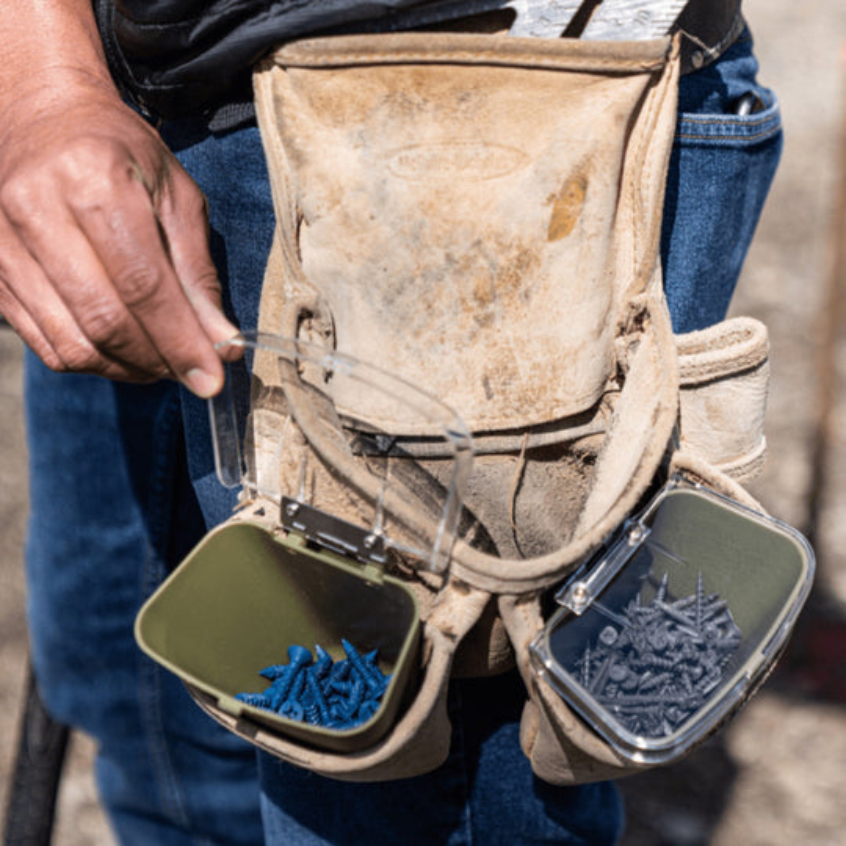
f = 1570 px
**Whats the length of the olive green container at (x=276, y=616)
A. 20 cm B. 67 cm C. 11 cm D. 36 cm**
C. 11 cm

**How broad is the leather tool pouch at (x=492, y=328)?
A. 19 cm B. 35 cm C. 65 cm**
A. 19 cm

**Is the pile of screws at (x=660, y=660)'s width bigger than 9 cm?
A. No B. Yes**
A. No

